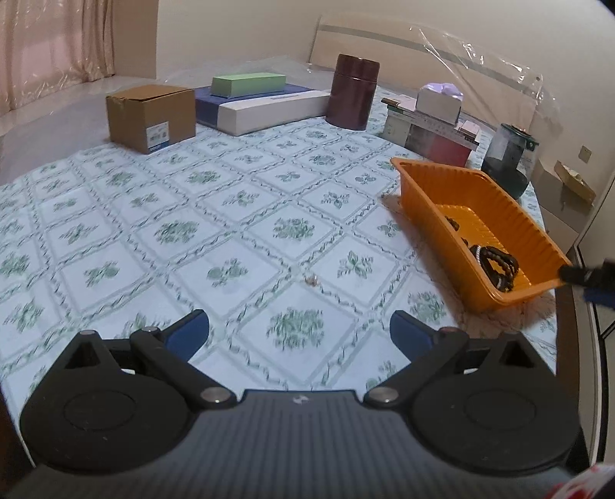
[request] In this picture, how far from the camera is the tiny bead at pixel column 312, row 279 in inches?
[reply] 10.7 inches
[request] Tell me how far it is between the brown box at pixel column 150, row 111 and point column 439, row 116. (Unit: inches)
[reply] 22.4 inches
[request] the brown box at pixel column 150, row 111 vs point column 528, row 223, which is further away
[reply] the brown box at pixel column 150, row 111
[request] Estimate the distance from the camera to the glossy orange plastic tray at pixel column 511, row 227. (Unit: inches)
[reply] 14.1 inches
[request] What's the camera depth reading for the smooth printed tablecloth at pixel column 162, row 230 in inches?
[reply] 11.6 inches
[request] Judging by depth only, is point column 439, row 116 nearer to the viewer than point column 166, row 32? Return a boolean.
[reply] true
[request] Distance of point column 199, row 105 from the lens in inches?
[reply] 22.0 inches
